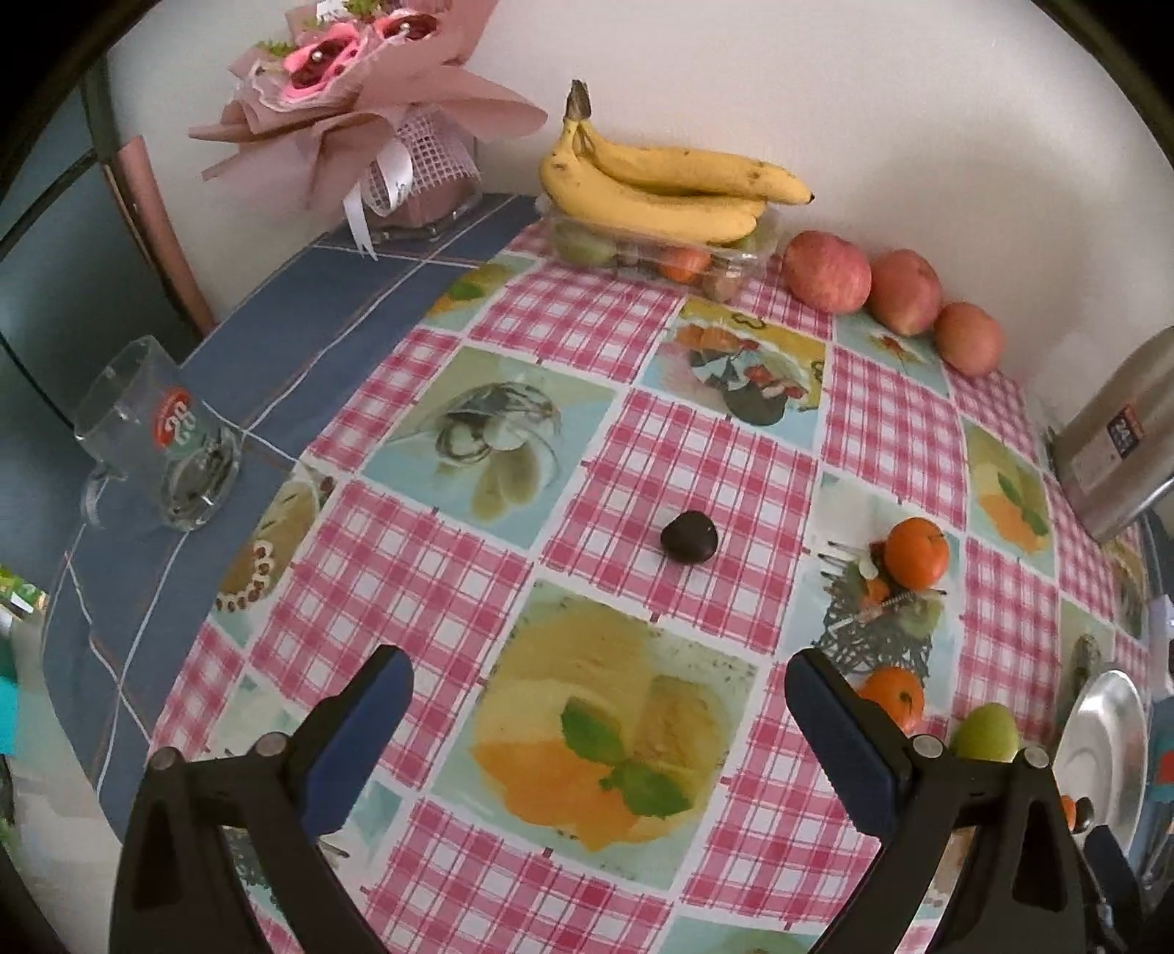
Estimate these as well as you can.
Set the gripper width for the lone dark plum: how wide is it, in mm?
Approximately 28 millimetres
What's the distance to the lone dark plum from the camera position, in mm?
Approximately 207 millimetres
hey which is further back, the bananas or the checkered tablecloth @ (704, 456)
The bananas
